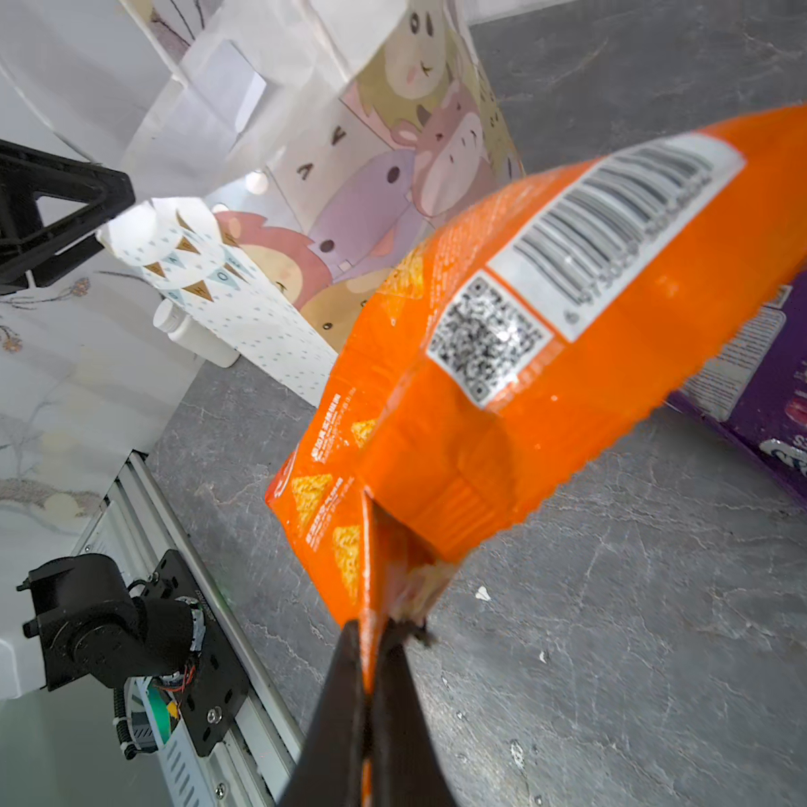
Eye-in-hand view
To centre the orange snack packet @ (536, 326) in the frame, would a left or right pan of the camera help? Answer in JSON. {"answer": "right"}
If one sentence says the orange snack packet @ (536, 326) is not left of centre and another says the orange snack packet @ (536, 326) is not right of centre, which sentence is correct, the second or the first? Answer in JSON. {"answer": "the first"}
